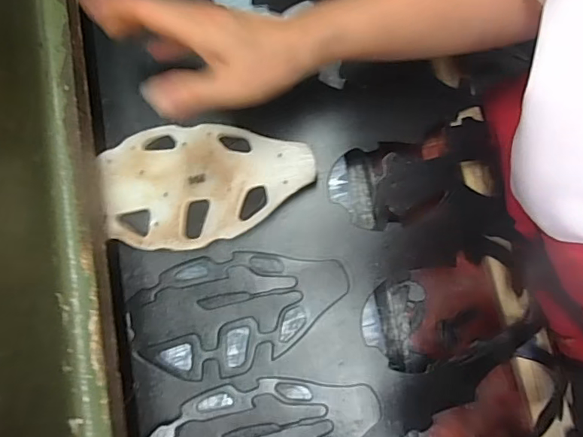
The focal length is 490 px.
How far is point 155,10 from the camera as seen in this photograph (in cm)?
31.8

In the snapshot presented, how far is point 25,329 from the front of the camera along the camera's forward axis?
31.6 cm

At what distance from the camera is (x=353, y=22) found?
33.8cm

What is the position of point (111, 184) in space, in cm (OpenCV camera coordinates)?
(-14.4, -3.0, 40.9)

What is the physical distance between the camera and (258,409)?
0.405 m

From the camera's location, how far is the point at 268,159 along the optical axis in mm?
402

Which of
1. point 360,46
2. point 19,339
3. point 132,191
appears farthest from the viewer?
point 132,191

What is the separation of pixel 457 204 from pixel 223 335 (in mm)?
225

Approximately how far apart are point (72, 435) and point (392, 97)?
1.169 ft

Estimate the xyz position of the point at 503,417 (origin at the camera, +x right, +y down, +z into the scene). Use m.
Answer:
(0.189, 0.173, 0.443)

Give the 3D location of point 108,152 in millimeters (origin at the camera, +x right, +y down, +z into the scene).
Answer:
(-149, -56, 412)

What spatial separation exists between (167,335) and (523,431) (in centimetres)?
31.5

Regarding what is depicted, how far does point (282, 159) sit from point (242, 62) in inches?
3.82

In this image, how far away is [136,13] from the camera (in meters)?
0.320

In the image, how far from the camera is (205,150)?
0.406 metres

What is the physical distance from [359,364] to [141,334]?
175 mm

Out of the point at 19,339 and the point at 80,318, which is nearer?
the point at 19,339

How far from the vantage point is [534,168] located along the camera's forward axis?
0.268m

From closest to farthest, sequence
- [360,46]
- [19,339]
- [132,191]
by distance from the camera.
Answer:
1. [19,339]
2. [360,46]
3. [132,191]

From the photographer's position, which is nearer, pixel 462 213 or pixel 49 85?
pixel 49 85

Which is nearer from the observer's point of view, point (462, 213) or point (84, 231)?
point (84, 231)

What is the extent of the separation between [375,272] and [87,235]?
0.222 metres

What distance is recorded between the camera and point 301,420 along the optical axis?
15.82 inches
